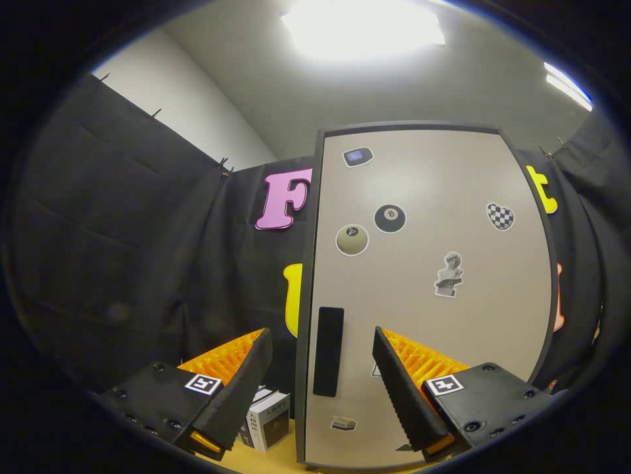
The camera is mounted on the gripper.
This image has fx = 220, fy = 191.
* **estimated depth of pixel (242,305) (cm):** 86.2
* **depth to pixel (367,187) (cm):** 29.4
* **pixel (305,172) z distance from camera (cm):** 90.4
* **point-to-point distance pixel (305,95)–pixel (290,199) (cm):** 129.8
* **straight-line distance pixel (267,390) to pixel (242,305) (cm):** 45.7
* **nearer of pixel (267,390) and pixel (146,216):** pixel (267,390)
